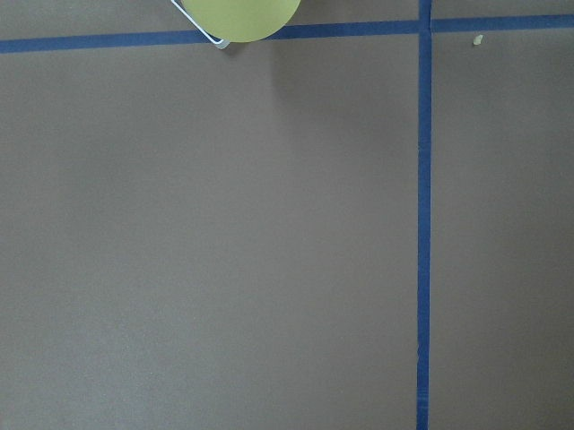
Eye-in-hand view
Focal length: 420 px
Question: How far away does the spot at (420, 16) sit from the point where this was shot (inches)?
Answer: 12.5 inches.

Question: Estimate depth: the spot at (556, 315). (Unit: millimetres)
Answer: 340 millimetres.

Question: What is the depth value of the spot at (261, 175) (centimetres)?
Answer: 33.7 centimetres.

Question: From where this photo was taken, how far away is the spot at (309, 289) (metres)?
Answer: 0.347 metres.

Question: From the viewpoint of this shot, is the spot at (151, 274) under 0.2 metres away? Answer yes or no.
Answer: No.

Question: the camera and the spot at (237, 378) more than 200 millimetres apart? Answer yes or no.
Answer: Yes.

